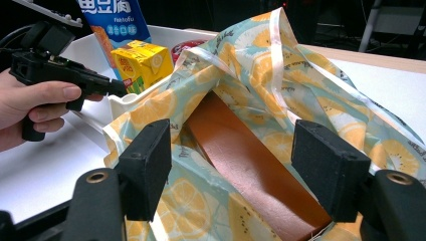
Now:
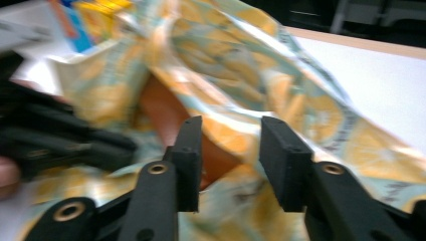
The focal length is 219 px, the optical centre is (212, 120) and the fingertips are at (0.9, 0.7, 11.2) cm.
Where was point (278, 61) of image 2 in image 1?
[347, 107]
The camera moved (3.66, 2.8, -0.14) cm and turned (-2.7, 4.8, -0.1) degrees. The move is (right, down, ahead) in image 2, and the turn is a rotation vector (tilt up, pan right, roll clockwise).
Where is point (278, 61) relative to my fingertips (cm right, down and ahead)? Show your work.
Same point in image 1: (347, 107)
Lens distortion: small
Without the rotation = (347, 107) rotated by (2.7, -4.8, 0.1) degrees = (323, 98)
Disparity in x = 323 − 278 = 45 px
Pixels from centre = 323 − 212 = 111 px
Depth = (focal length × move right − pixels from centre × move ahead) ÷ disparity = (219 × 3.66 − 111 × (-0.14)) ÷ 45 = (801.54 − (-15.54)) ÷ 45 = 817.08 ÷ 45 = 18.2 cm
Right of the camera = (x − centre x) × depth ÷ focal length = (278 − 212) × 18.2 ÷ 219 = 5.5 cm
Down from the camera = (y − centre y) × depth ÷ focal length = (61 − 120) × 18.2 ÷ 219 = -4.9 cm
From the fingertips = (right, down, depth) − fingertips = (5.5, -4.9, 18.2) − (0.9, 0.7, 11.2) = (4.6, -5.6, 7.0) cm
Between the fingers? no
